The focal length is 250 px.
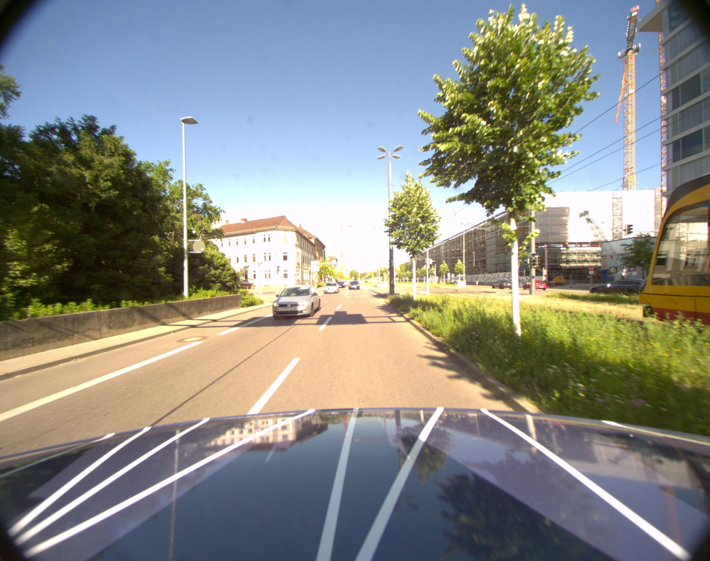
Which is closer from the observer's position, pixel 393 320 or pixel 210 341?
pixel 210 341

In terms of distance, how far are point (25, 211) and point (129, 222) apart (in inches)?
119

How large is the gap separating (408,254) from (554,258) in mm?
62473

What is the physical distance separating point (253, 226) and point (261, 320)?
50.4 m

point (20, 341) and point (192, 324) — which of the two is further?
point (192, 324)

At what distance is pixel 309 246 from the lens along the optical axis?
6598 cm

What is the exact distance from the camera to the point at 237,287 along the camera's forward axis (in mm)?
16684

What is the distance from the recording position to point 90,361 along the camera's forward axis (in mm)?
5840

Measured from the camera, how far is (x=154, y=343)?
7.57 meters

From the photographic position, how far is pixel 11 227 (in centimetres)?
716

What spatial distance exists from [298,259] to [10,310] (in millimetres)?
48925

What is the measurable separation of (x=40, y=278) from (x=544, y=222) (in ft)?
246

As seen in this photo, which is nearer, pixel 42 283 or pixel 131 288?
pixel 42 283

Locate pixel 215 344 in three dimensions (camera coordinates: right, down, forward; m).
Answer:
(-4.05, 1.76, 7.17)

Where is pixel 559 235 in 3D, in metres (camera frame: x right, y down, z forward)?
(47.64, -11.22, 58.59)

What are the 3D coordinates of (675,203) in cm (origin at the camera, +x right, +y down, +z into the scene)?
(642, -161, 502)

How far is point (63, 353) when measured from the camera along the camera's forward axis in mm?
6136

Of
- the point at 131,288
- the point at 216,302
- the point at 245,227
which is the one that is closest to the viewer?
the point at 131,288

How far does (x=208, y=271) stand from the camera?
13852mm

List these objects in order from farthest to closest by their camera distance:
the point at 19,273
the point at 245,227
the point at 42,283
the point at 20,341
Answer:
1. the point at 245,227
2. the point at 42,283
3. the point at 19,273
4. the point at 20,341

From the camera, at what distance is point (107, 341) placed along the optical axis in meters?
7.23

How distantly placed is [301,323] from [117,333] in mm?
5614

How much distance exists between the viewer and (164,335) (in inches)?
327
